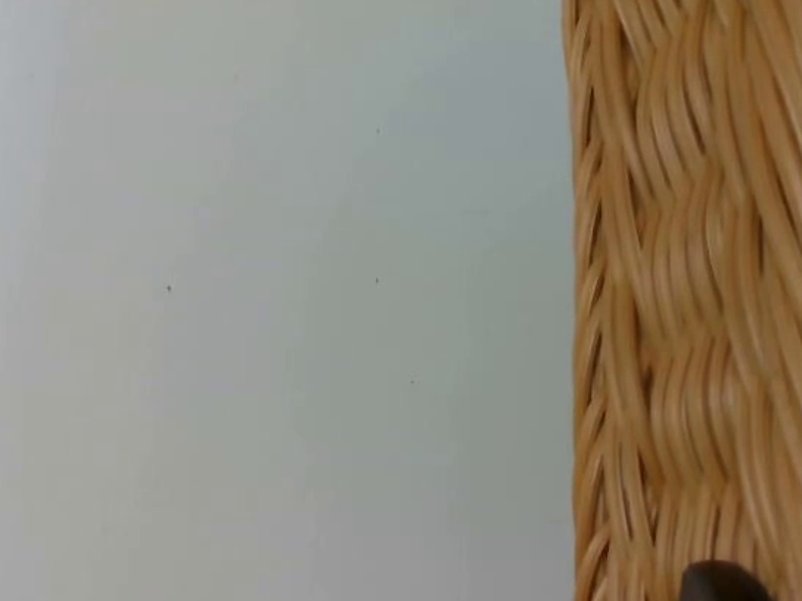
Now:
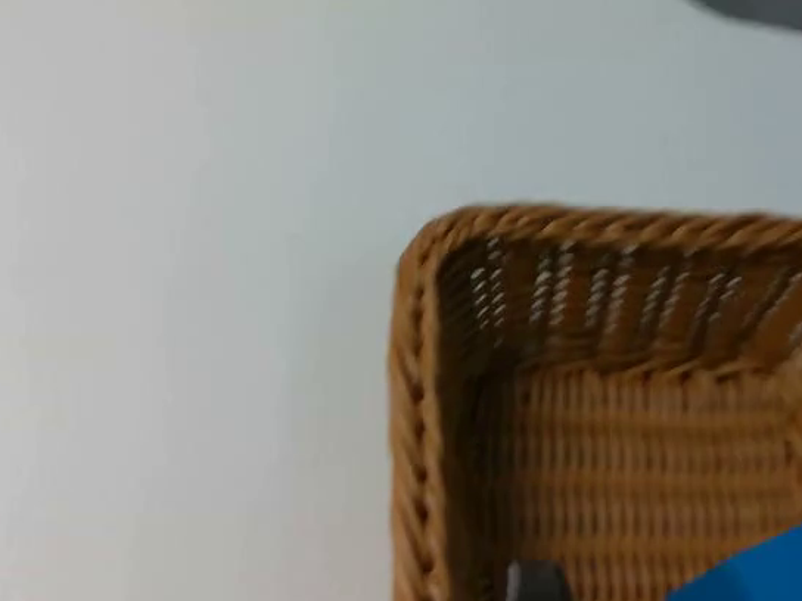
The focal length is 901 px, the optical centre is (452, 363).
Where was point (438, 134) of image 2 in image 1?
out of view
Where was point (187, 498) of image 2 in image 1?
out of view
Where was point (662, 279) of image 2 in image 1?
out of view
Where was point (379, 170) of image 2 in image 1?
out of view
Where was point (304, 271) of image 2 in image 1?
out of view
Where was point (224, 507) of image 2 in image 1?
out of view
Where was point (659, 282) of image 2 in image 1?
out of view
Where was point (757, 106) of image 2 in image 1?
out of view
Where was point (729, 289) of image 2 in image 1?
out of view
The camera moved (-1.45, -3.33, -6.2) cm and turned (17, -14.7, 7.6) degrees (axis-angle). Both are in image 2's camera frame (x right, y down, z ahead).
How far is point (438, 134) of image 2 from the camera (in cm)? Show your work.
Match in image 1: out of view, so can't triangulate
Estimated depth ≈ 41.3 cm
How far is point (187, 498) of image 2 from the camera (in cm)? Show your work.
Match in image 1: out of view, so can't triangulate
Estimated depth ≈ 32.2 cm
